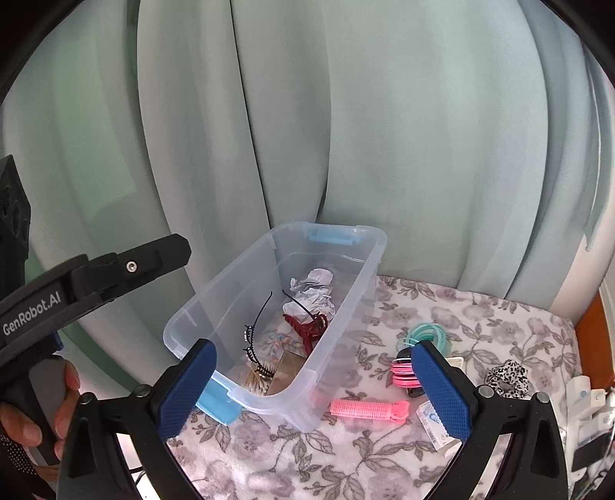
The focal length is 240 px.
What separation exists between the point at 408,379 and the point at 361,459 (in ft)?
0.403

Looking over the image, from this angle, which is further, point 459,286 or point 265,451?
point 459,286

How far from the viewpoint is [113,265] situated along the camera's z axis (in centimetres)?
7.2

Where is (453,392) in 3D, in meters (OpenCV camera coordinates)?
(0.051, 0.044, 0.066)

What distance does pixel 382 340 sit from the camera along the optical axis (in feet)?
1.229

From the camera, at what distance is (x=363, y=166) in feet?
1.072

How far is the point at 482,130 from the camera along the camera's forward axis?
21.5 cm

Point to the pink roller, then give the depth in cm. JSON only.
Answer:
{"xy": [367, 410], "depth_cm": 25.9}

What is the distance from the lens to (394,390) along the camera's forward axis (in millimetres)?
295

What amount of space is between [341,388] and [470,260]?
12.00 inches

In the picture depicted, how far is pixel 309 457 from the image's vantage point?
0.769 ft

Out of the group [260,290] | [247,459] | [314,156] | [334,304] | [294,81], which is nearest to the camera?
[247,459]

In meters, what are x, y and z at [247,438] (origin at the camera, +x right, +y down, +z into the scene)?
(-0.092, 0.241, 0.266)

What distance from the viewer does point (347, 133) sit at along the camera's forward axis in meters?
0.296

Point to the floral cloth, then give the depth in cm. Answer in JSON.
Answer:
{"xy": [481, 327], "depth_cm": 33.5}

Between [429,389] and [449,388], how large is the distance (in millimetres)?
16

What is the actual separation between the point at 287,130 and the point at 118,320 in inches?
15.23

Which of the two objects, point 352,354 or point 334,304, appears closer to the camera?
point 352,354

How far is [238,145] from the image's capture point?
1.064 ft
